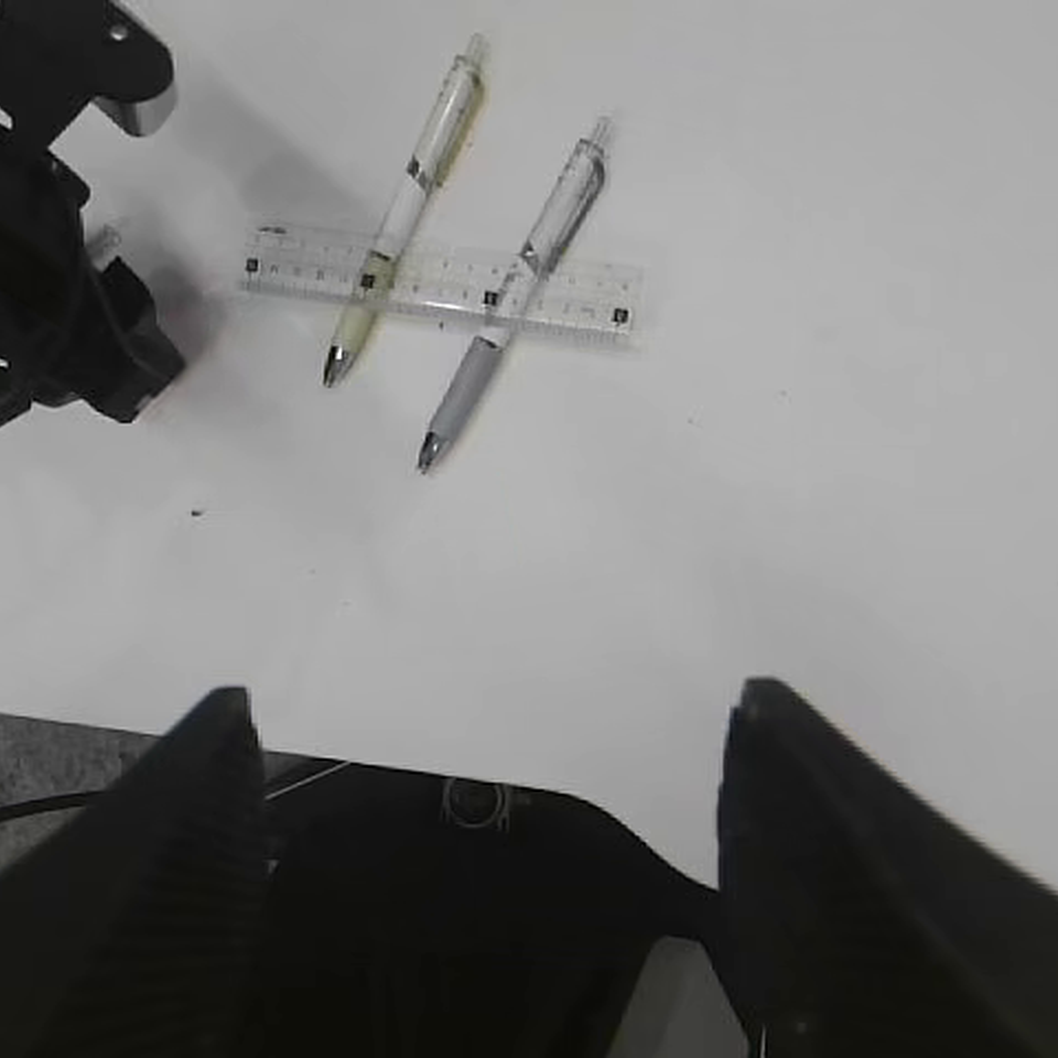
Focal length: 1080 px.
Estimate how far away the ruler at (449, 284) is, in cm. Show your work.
True size ≈ 15.9 cm
Edges: (248, 259), (637, 308)
Apparent size = √((637 - 248)² + (308 - 259)²) = 392 px
Depth = focal length · true size / apparent size = 1080 · 15.9 / 392 = 43.8 cm
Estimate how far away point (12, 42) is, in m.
0.307
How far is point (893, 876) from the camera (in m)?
0.079
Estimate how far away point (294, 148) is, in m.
0.446
